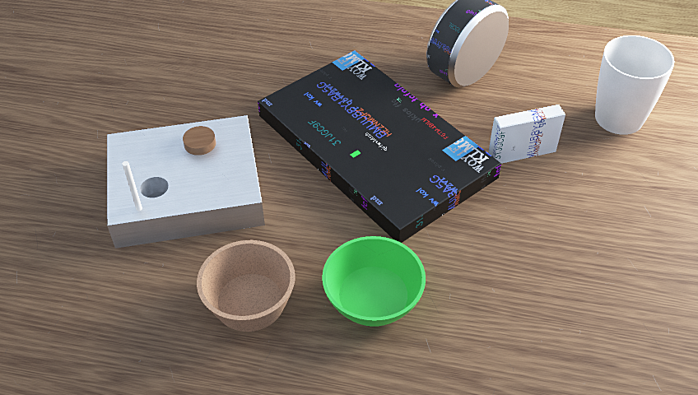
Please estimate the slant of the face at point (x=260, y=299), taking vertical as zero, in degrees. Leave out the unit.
90
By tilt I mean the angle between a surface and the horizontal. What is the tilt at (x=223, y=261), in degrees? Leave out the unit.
73
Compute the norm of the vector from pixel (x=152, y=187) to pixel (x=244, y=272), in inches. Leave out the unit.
4.5
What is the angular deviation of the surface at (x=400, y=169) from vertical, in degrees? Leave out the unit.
90
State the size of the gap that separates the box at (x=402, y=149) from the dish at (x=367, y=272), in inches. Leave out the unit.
0.7
